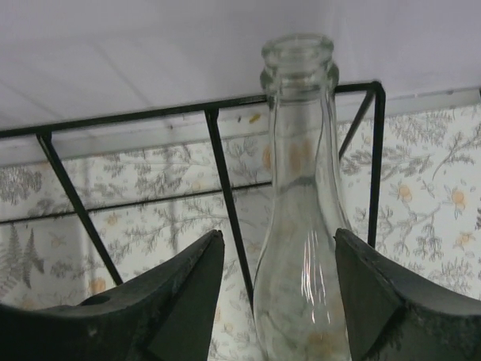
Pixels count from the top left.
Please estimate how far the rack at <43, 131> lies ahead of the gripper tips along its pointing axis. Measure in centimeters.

around 4.8 centimeters

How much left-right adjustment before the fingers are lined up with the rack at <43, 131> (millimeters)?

115 millimeters left

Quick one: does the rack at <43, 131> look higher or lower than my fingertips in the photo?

higher

